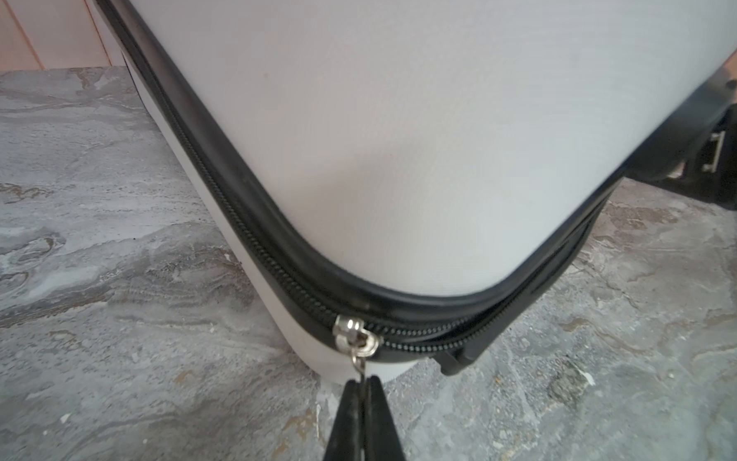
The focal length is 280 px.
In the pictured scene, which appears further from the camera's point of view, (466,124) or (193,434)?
(193,434)

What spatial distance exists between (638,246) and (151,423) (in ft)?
1.499

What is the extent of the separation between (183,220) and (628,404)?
355 mm

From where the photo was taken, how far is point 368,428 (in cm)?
6.9

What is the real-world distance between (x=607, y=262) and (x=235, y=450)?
14.02 inches

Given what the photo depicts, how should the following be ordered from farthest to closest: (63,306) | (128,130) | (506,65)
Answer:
(128,130), (63,306), (506,65)

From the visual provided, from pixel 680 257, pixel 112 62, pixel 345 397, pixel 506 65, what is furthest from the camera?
pixel 112 62

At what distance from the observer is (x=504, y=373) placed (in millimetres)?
192

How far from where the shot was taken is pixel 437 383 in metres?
0.179

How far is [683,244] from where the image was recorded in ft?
1.107

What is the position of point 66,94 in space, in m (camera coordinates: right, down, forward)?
(-0.340, -0.144, 0.307)

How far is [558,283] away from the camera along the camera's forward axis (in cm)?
25.7

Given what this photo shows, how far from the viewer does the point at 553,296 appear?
0.804 feet

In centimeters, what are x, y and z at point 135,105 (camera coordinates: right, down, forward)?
(-26.8, -13.5, 31.6)

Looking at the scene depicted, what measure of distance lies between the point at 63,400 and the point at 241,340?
87 mm

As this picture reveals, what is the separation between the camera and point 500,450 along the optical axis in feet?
0.531

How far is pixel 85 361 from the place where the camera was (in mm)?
152

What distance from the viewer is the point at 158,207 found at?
0.752 ft

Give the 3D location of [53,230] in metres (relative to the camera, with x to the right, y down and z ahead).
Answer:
(-0.232, 0.000, 0.199)

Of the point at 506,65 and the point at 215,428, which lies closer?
the point at 506,65

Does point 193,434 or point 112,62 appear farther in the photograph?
point 112,62

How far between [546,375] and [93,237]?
341mm

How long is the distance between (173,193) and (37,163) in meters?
0.119
